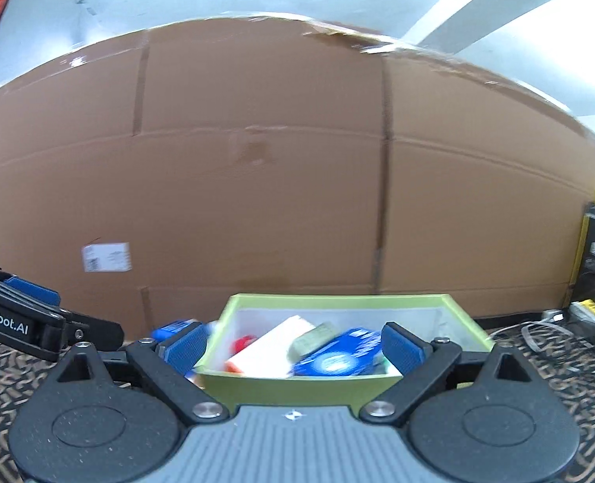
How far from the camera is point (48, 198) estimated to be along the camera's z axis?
0.336 meters

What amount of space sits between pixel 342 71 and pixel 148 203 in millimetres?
324

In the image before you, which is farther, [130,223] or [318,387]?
[130,223]

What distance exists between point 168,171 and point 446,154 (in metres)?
0.400

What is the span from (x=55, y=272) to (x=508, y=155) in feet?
2.616

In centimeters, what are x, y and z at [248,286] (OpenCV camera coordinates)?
(-6.9, 6.3, 40.0)

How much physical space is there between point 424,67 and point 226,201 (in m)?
0.363

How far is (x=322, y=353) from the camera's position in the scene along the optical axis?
0.905 ft

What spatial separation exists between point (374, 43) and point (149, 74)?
323 mm

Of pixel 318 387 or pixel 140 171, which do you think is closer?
pixel 318 387

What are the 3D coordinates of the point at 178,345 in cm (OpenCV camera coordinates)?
(-4.3, 3.7, 9.5)

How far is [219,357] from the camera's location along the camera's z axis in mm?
268

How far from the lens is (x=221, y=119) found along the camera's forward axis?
35.1 cm

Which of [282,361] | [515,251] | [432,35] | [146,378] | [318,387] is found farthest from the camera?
[432,35]

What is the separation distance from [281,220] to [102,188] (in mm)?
265

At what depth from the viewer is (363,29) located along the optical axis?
1.125 feet

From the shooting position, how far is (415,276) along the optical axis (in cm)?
42.1

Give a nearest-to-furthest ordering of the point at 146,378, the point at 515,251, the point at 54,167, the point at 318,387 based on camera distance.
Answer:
the point at 146,378, the point at 318,387, the point at 54,167, the point at 515,251

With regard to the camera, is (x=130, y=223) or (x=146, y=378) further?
(x=130, y=223)

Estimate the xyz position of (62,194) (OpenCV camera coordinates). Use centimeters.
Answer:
(-36.1, -7.7, 33.9)

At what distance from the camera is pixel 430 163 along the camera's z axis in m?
0.390

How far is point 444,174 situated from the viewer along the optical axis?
39.4 cm

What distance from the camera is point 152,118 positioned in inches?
13.30
